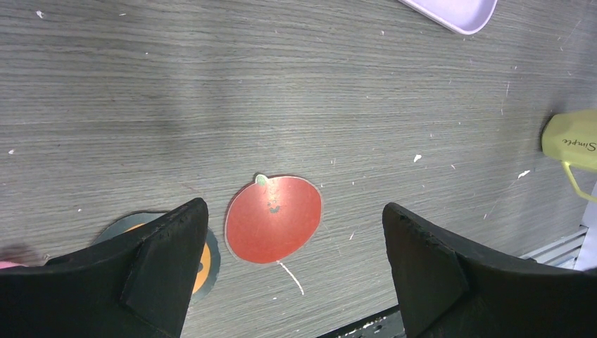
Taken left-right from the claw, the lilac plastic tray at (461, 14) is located 0.155 metres to the right.
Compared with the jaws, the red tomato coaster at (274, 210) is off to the left.
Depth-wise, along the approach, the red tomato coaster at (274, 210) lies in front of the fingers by 0.053 metres.
